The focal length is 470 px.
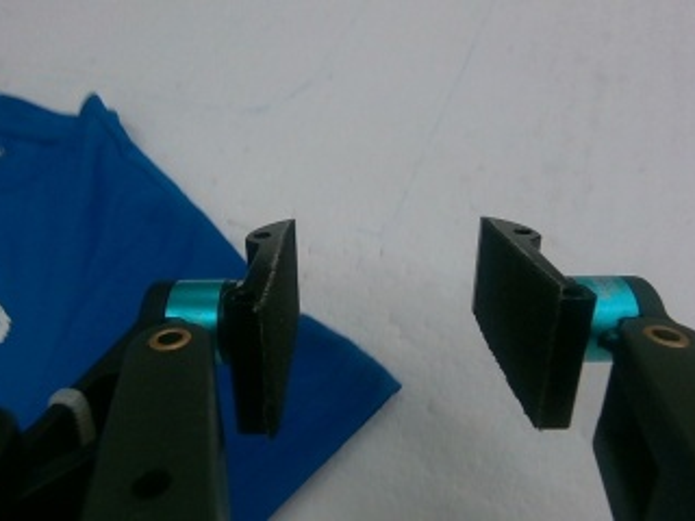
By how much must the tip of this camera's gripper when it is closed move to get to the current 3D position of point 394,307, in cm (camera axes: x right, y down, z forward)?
(0.9, 1.0, 5.0)

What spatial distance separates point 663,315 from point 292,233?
75mm

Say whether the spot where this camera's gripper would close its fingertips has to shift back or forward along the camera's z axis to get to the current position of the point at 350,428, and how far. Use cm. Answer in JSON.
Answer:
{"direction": "forward", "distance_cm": 2.6}

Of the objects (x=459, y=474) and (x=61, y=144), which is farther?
(x=61, y=144)

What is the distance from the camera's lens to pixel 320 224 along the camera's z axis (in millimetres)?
188

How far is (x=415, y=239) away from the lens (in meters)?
0.177

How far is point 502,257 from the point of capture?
9.9 centimetres

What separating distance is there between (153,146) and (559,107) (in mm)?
190

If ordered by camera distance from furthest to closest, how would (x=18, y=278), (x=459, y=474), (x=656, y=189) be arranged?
(x=18, y=278) > (x=656, y=189) > (x=459, y=474)

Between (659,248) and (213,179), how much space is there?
6.95 inches

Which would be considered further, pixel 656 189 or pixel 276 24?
pixel 276 24

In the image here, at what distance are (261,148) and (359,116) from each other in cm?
4.8

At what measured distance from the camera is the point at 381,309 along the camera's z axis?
16.3 centimetres

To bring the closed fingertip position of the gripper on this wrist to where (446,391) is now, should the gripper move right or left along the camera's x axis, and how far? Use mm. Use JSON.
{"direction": "right", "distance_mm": 23}

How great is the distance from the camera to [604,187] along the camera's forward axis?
0.580 ft

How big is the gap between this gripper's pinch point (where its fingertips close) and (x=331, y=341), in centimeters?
4.5

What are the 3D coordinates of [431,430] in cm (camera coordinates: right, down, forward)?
(2.4, 5.0, 13.9)

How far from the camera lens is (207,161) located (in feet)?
0.721

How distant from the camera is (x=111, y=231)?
19.2 cm

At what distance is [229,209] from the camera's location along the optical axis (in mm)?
200

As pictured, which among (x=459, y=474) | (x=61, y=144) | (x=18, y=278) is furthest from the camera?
(x=61, y=144)

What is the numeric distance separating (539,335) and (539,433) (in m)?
0.065

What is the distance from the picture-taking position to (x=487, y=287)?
0.109m

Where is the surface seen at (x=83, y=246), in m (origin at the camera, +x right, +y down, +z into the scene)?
(-0.111, -0.006, 0.196)

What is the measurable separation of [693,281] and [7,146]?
1.031 ft

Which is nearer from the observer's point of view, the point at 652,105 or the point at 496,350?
the point at 496,350

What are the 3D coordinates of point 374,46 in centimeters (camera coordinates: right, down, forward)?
(1.4, -11.4, 25.0)
